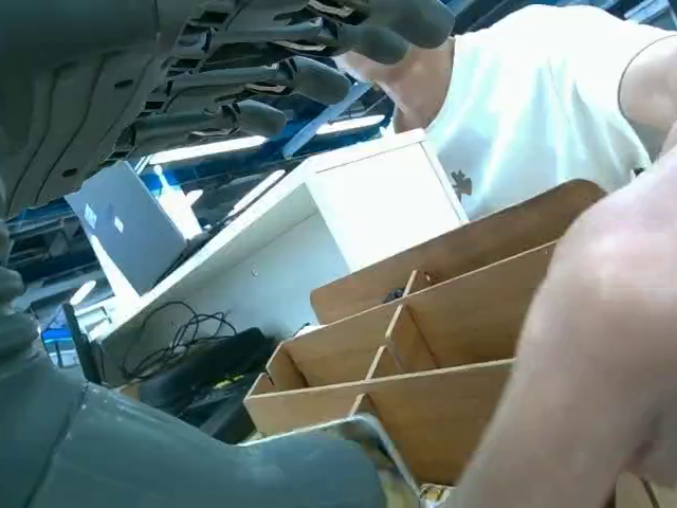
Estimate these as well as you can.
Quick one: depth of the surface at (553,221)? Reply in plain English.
Close to 18.7 cm.
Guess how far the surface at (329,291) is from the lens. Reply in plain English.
Depth: 29.0 cm.
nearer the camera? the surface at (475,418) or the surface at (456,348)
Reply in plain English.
Closer: the surface at (475,418)
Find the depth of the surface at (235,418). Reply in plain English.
It's roughly 54.9 cm from the lens.
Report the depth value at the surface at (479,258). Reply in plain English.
Maybe 21.6 cm.
